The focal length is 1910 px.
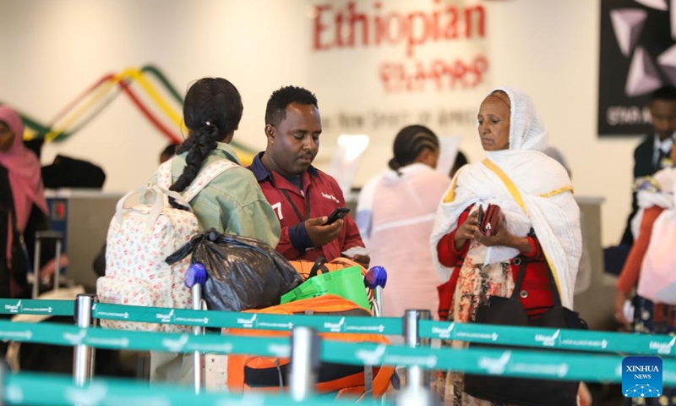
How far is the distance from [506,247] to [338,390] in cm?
148

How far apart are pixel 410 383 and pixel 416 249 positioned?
5.17 metres

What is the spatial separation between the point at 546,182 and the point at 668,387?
284 centimetres

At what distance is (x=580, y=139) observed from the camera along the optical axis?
15.9 meters

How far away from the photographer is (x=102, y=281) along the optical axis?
5.96 m

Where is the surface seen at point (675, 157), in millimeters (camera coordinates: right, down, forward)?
(1727, -231, 9787)

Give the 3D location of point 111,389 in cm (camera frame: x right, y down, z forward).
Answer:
(-39, 32, 328)

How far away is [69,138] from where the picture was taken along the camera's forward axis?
20964 mm

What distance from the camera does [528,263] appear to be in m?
6.71

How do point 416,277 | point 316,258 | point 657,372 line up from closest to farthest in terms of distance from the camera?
point 657,372
point 316,258
point 416,277

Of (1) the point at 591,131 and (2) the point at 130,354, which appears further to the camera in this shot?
(1) the point at 591,131

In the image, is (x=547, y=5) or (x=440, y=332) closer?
(x=440, y=332)

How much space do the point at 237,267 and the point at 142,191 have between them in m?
0.52

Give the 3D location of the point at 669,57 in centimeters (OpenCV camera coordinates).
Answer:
(262, -114, 1509)

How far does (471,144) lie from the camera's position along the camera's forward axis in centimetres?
1699

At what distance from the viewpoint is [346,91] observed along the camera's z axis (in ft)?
59.7

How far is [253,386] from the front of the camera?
17.2 feet

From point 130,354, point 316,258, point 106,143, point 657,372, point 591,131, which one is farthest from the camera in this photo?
point 106,143

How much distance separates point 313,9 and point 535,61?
10.1ft

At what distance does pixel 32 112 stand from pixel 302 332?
1803cm

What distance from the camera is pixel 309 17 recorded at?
1871 cm

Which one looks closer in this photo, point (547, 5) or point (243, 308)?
point (243, 308)

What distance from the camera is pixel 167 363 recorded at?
20.4 feet
